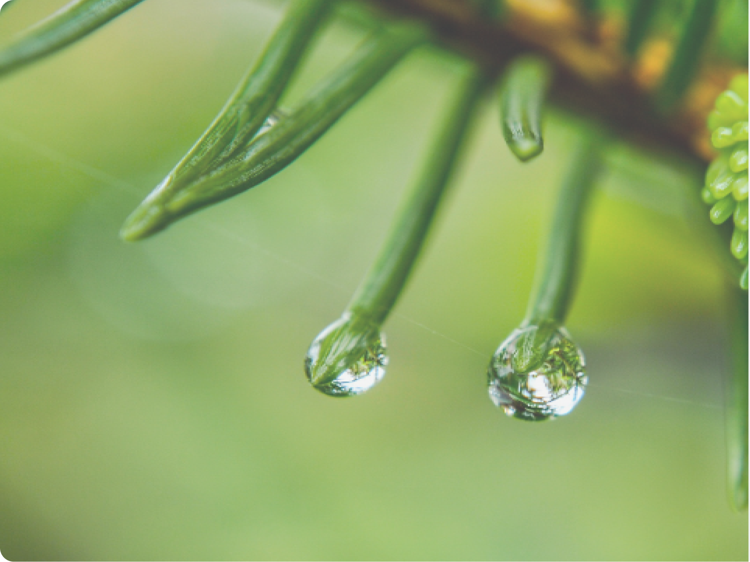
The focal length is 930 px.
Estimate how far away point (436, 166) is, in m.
0.032
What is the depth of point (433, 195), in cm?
3.1
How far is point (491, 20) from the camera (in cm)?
3.5
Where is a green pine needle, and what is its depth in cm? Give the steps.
Pixel: (281, 135)
Opposite edges: (125, 239), (427, 29)
Size in pixels = √((427 − 125)² + (239 − 29)²) = 368 px
Real size ≈ 1.1 cm
Depth = focal length × real size / size in pixels = 930 × 1.1 / 368 = 2.8 cm
